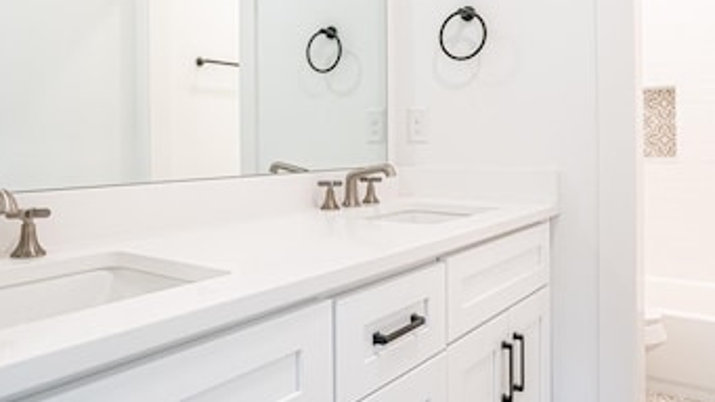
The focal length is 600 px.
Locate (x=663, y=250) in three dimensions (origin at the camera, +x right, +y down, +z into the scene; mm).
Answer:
(1550, 235, 3148)

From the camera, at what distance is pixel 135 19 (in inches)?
47.5

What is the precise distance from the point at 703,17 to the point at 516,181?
188 cm

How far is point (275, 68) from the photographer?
1.62 metres

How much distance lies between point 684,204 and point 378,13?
2.03 m

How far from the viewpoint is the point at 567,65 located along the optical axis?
1.68 meters

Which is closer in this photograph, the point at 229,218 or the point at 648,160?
the point at 229,218

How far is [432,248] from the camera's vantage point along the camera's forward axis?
1.12 metres

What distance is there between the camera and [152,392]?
641 mm

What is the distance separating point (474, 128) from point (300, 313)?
117 cm

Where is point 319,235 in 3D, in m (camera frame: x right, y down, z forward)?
(-0.08, 0.07, 1.23)

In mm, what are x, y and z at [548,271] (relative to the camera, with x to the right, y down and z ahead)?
(532, 189, 1730)

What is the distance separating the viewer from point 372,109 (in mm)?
1942

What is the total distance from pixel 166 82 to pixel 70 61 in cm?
23

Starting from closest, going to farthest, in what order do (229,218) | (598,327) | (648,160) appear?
1. (229,218)
2. (598,327)
3. (648,160)

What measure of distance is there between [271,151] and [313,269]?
799 millimetres

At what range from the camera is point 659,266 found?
3.17 m

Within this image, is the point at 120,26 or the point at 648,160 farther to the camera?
the point at 648,160

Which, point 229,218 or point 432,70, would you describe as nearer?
point 229,218

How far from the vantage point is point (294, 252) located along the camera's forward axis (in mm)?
1018

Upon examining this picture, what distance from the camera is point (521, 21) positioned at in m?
1.73

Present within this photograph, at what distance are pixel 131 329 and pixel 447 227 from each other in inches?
32.5

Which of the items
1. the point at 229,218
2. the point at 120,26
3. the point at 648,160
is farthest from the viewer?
the point at 648,160
